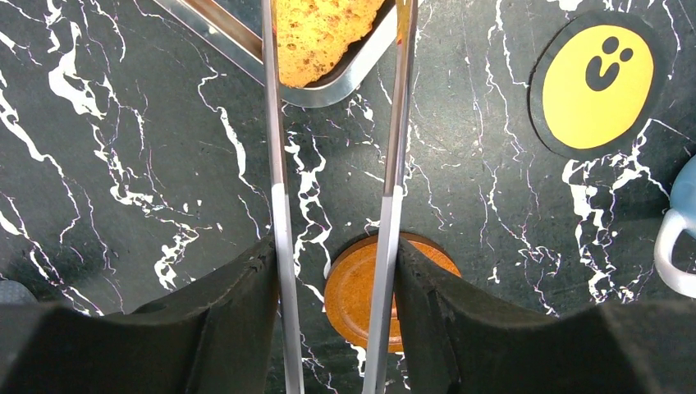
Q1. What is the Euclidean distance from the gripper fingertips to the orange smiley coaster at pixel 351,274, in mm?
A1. Approximately 128 millimetres

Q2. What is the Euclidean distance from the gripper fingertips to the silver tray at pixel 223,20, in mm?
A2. Approximately 154 millimetres

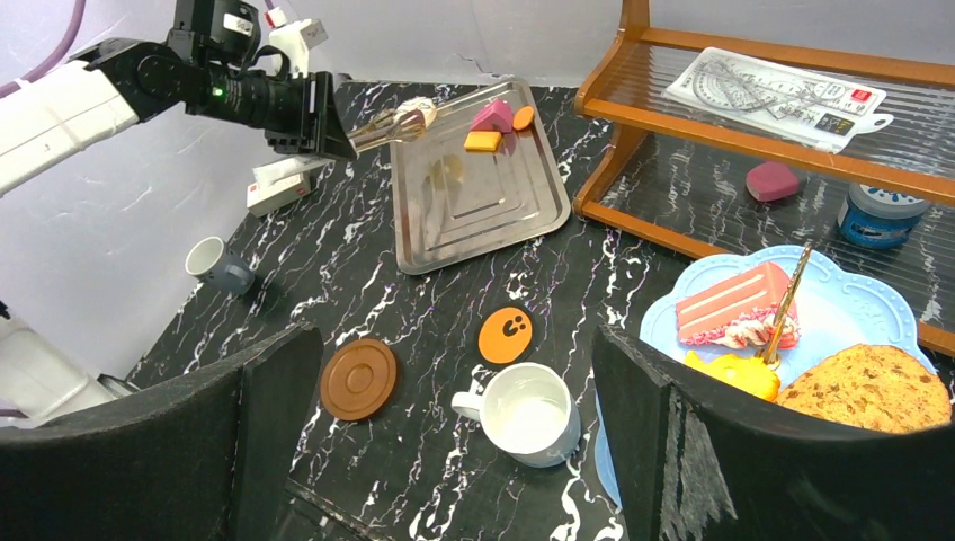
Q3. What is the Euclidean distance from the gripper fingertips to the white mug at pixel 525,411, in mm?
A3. Approximately 385 millimetres

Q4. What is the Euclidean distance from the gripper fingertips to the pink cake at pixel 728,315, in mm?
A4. Approximately 221 millimetres

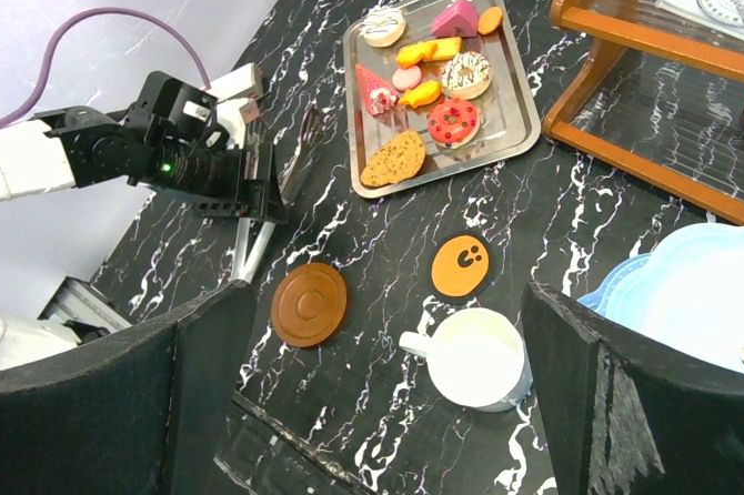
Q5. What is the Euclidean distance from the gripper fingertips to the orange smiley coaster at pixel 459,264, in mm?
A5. Approximately 420 millimetres

